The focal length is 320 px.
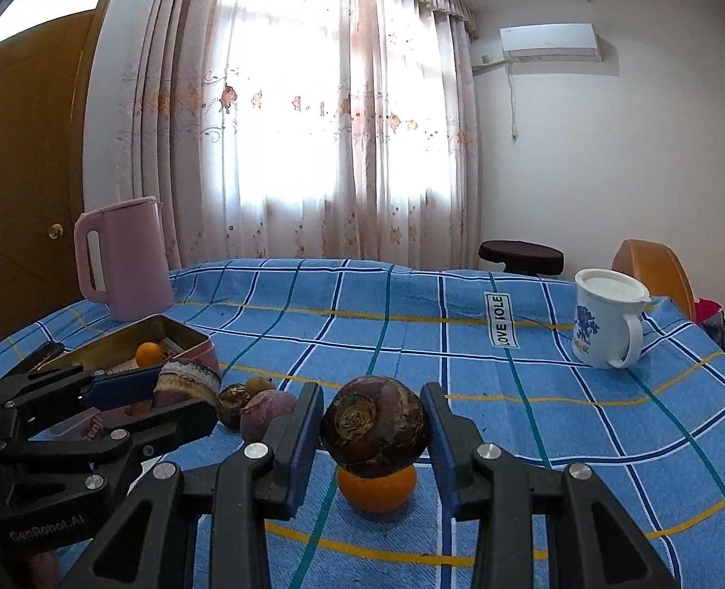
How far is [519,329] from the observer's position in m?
0.38

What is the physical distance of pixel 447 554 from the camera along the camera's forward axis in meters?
0.12

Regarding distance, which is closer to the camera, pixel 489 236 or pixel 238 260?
pixel 238 260

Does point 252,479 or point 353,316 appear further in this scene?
point 353,316

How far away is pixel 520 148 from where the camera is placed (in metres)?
2.08

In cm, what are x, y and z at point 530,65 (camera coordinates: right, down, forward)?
(133.0, -187.0, 175.4)

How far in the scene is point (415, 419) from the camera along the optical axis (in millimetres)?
95

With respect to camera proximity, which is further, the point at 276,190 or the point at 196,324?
the point at 276,190

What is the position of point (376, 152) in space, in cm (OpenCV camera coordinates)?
(7.2, -76.3, 156.8)

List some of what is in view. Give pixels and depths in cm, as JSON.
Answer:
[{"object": "brown bulb", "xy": [373, 425], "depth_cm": 9.3}]

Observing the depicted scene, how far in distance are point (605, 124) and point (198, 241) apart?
2644 millimetres

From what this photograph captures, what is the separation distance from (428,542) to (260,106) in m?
1.42

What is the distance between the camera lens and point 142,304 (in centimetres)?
46.6

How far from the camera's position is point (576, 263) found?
197.9 centimetres

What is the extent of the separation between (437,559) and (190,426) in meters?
0.14

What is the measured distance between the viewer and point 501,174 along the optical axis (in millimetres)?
2254

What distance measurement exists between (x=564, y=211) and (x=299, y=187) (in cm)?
191.3

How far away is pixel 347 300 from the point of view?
0.46 m
